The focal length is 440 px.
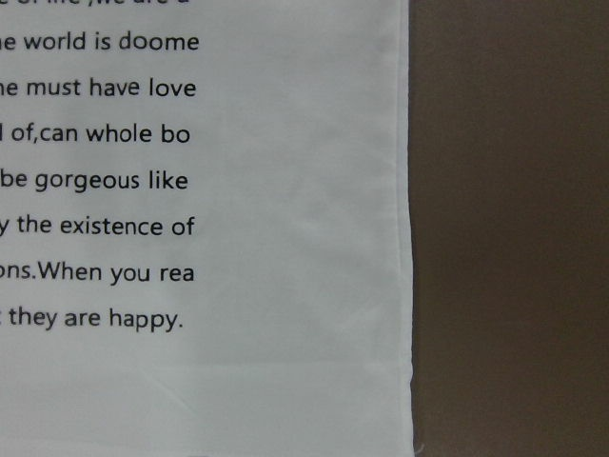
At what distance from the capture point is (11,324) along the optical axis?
0.214 meters

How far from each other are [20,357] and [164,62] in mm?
160

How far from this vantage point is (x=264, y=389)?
0.697ft

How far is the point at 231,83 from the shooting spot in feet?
0.694

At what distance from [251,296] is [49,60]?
15.1 centimetres

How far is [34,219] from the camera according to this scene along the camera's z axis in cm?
21.3

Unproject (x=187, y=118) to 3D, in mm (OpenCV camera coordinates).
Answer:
(-57, -52, 212)

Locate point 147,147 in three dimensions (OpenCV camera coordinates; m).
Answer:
(-0.076, -0.039, 0.212)

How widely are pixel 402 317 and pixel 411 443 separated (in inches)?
2.39

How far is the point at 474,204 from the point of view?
0.211 metres

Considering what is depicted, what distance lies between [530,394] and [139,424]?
0.189 meters

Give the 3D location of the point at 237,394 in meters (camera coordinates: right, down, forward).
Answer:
(-0.033, 0.081, 0.213)

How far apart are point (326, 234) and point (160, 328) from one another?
93 millimetres

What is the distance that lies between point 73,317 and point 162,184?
78 millimetres

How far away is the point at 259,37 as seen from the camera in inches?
8.32

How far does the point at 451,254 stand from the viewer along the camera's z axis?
21.2 cm

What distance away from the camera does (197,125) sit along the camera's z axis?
21.2cm

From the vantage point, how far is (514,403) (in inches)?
8.33
